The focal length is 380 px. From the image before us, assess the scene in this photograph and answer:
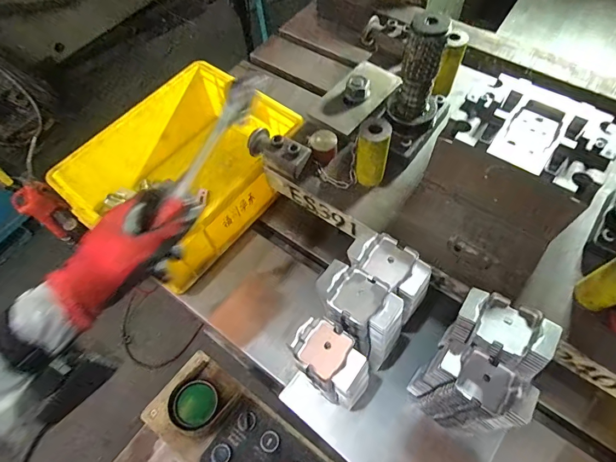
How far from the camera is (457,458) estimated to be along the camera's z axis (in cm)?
49.2

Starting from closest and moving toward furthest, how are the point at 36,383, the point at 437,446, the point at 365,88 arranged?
the point at 36,383 → the point at 437,446 → the point at 365,88

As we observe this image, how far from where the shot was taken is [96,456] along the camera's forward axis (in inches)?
53.10

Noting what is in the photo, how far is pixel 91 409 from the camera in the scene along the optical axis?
52.99 inches

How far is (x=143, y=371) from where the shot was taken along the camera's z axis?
1433 mm

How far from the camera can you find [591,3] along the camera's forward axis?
3.275ft

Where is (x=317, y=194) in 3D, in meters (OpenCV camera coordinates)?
(0.013, -0.053, 0.553)

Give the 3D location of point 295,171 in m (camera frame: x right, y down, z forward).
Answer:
(-0.018, -0.084, 0.536)

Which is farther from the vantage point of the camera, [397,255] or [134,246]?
[397,255]

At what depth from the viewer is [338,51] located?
948 millimetres

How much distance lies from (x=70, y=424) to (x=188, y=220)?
4.485 feet

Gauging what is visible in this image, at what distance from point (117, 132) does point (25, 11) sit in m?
2.07

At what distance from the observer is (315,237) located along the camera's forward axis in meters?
0.66

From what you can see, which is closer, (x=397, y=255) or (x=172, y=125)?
(x=397, y=255)

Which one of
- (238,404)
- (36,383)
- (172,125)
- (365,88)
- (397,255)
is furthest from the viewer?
(172,125)

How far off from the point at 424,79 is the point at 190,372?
1.964 feet

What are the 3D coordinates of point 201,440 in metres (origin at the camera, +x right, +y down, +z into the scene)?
(-0.175, 0.345, 0.626)

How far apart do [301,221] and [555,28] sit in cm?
89.3

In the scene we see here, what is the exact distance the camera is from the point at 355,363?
0.38m

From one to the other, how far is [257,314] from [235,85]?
0.36 m

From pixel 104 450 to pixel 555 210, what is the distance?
159.1 cm

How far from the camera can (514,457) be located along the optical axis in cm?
48.5

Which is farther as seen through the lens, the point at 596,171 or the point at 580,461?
the point at 580,461
